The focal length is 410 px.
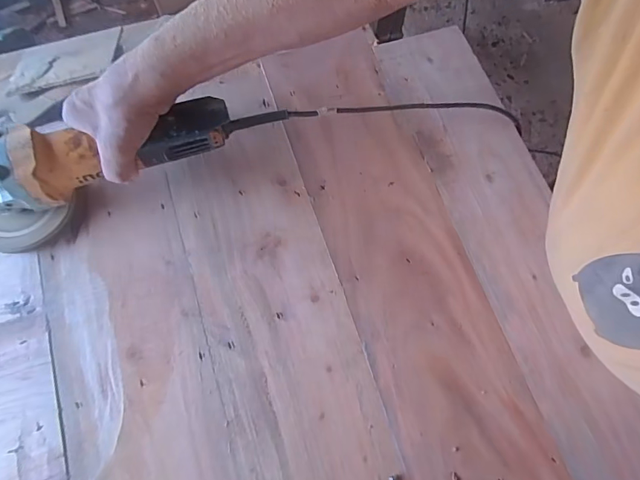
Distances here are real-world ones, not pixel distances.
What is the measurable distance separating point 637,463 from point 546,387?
0.112 m

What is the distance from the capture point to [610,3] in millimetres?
213

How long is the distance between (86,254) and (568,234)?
490mm

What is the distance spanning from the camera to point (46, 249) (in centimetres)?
46.4

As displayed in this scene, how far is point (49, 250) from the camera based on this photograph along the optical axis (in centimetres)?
46.3

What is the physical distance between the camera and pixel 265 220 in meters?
0.484

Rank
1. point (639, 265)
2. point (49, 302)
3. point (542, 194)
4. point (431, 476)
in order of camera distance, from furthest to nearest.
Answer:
point (542, 194) → point (49, 302) → point (431, 476) → point (639, 265)

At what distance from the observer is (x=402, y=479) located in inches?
15.61

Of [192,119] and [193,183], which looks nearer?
[192,119]

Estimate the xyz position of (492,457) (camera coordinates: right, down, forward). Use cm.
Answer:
(17.5, 22.0, 40.5)

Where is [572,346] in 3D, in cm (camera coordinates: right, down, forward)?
(28.2, 11.8, 44.1)

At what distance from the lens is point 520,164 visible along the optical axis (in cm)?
50.8

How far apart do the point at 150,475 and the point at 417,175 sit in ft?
1.419

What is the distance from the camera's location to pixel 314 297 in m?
0.453

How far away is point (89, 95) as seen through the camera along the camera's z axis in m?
0.390

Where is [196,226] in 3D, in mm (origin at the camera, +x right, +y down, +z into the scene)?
(-143, -16, 478)

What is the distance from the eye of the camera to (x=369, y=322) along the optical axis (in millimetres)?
444

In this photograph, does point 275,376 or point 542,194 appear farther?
point 542,194

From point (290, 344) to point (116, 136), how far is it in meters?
0.265

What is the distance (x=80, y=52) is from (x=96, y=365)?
0.454 m

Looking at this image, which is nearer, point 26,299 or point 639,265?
point 639,265

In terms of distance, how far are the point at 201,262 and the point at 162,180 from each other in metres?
0.112

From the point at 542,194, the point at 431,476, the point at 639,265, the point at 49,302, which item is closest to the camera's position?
the point at 639,265
